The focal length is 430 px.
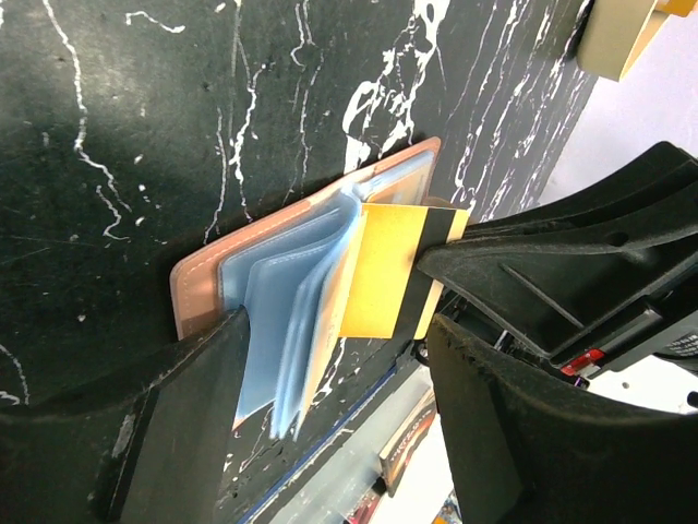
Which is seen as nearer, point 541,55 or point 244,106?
point 244,106

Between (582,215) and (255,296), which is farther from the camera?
(582,215)

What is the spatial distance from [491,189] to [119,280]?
34.1cm

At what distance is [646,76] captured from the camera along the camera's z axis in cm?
54.7

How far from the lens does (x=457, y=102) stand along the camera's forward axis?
23.0cm

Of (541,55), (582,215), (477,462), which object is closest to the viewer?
(477,462)

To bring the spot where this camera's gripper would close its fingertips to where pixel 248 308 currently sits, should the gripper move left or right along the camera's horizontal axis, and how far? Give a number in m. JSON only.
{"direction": "left", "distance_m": 0.030}

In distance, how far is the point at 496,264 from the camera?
193 millimetres

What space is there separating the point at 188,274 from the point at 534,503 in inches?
4.02

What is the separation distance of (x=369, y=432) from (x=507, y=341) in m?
0.190

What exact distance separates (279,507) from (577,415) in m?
0.343

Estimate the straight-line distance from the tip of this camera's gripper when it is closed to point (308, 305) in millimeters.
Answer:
11

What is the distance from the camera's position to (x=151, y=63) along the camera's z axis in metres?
0.092

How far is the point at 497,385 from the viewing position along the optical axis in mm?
84

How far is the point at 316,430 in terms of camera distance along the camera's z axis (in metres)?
0.332

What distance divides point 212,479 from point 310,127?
0.110m

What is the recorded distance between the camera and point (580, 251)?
17.6 centimetres

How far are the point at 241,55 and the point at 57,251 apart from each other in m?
0.065

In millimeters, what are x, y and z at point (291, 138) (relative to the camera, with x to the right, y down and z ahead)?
(-16, -41, 139)

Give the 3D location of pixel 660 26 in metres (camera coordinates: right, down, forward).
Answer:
(0.315, -0.235, 0.418)

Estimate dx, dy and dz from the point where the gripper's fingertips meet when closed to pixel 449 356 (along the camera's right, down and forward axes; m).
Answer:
(0.031, 0.006, -0.033)

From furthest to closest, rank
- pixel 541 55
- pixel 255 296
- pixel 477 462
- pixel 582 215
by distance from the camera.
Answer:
pixel 541 55
pixel 582 215
pixel 255 296
pixel 477 462

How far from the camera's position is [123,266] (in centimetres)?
11.2

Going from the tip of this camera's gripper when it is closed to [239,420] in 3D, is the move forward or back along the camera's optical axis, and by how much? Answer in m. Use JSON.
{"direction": "forward", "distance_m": 0.055}

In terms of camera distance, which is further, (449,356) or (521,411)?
(449,356)

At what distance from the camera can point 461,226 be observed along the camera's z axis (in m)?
0.191

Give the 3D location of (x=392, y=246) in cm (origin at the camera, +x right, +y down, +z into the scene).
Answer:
(2.3, -0.9, 19.5)
